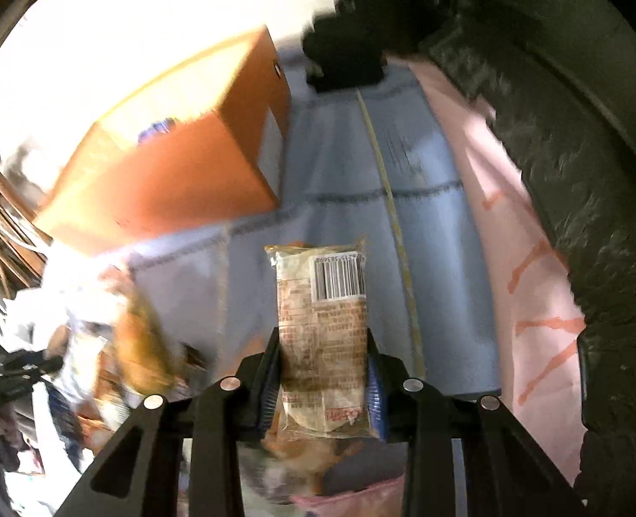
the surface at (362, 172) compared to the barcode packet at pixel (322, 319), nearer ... the barcode packet at pixel (322, 319)
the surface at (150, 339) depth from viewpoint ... 18.6 centimeters
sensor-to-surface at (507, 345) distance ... 13.6 centimeters
